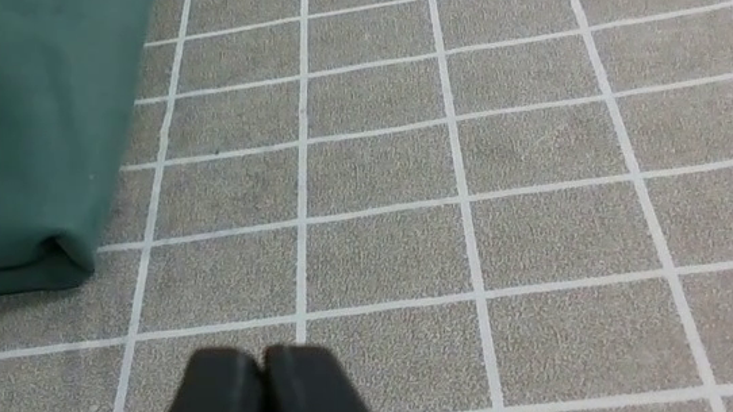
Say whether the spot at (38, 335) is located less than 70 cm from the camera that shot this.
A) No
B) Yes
B)
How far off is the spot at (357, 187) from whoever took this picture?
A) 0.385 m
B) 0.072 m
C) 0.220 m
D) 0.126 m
A)
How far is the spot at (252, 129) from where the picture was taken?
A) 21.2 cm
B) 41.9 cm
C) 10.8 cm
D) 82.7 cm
B)
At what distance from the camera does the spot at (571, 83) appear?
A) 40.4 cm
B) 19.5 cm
A)
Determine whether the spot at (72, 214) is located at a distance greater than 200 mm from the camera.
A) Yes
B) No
A)
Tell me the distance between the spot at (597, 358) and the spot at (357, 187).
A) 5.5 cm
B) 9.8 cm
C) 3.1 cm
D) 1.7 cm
B)
